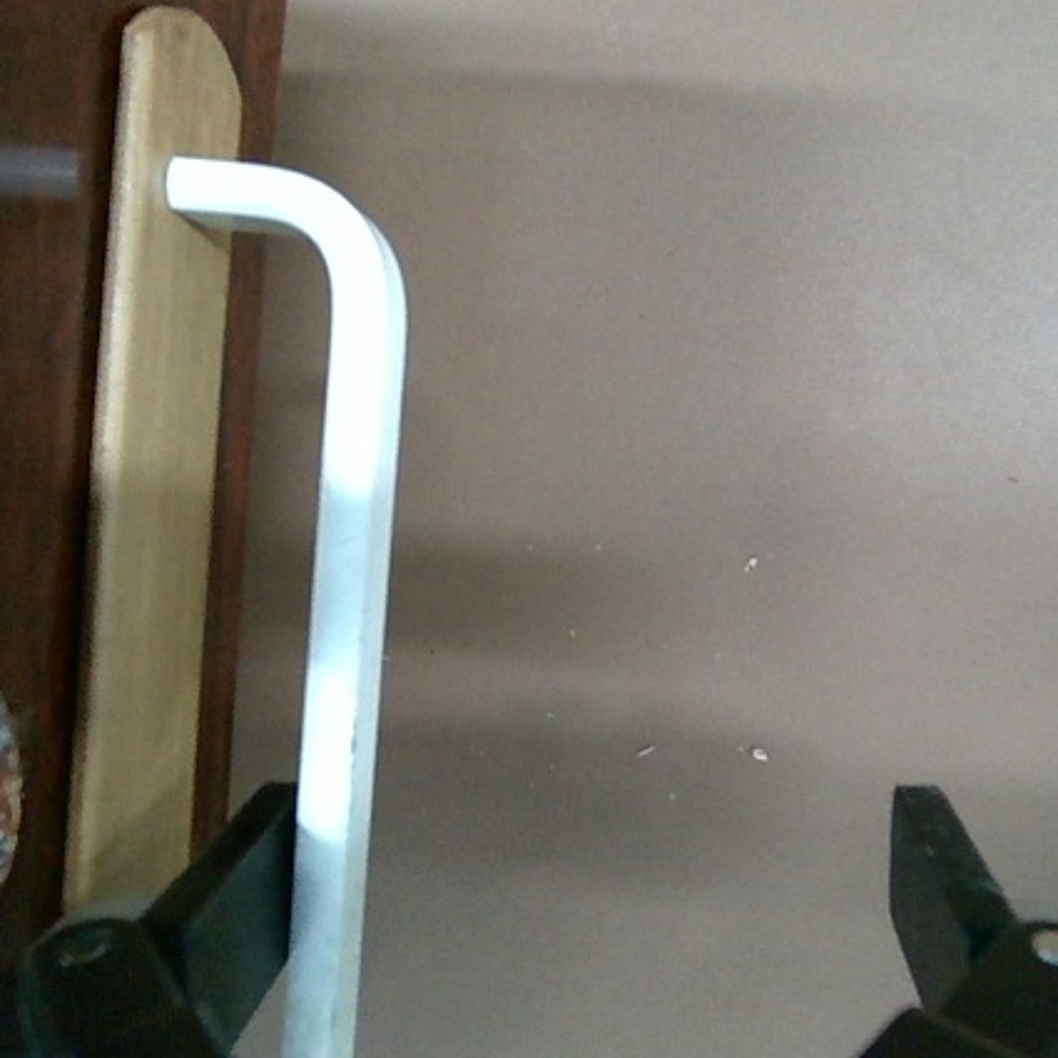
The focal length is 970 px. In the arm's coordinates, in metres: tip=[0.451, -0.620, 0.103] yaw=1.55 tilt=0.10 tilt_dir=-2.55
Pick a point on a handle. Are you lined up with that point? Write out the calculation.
Handle: pixel (349, 613)
Going straight down, the gripper lands at: (656, 685)
Offset right in the picture ≈ -0.030 m
Offset up in the picture ≈ 0.044 m
Picture right, in the arm's axes = (cos(yaw), sin(yaw)) = (cos(1.55), sin(1.55)) = (0.021, 1.000)
Picture up, in the arm's axes = (-sin(yaw), cos(yaw)) = (-1.000, 0.021)
Move = offset right × picture right + offset up × picture up = -0.030 × (0.021, 1.000) + 0.044 × (-1.000, 0.021) = (-0.045, -0.029) m
New position = tip + move = (0.451, -0.620) + (-0.045, -0.029) = (0.406, -0.649) m
Distance to move = √((-0.045)² + (-0.029)²) = 0.054 m
Lined up (within 0.02 m)? 0.054 ≥ 0.02, so no
